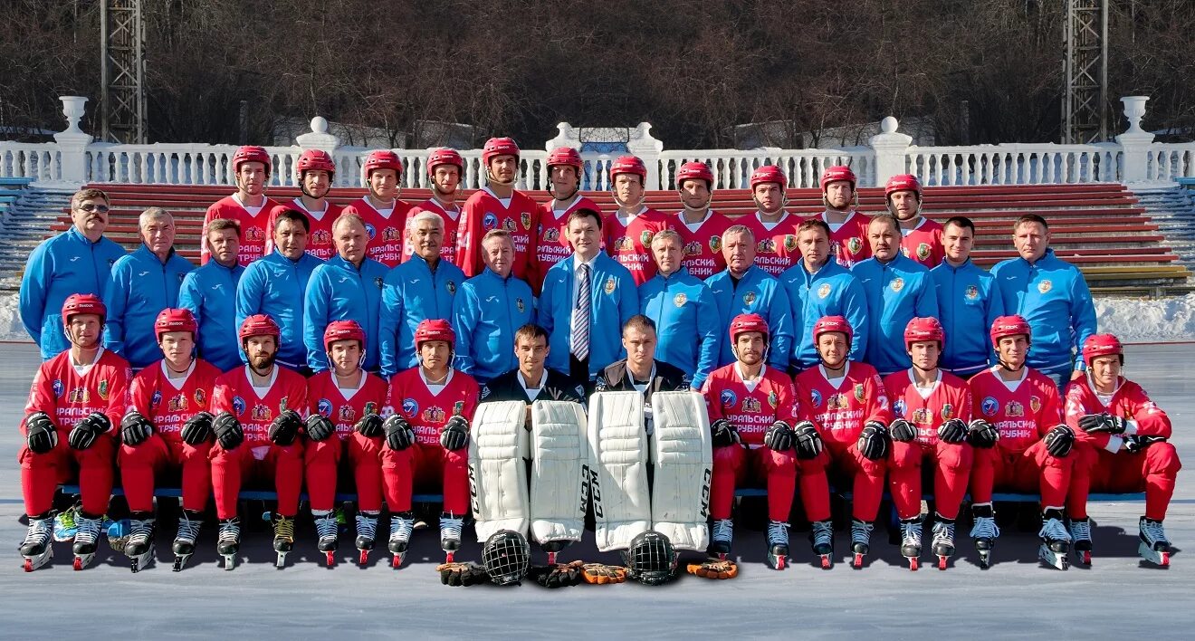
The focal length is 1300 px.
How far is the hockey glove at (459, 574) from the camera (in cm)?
537.1
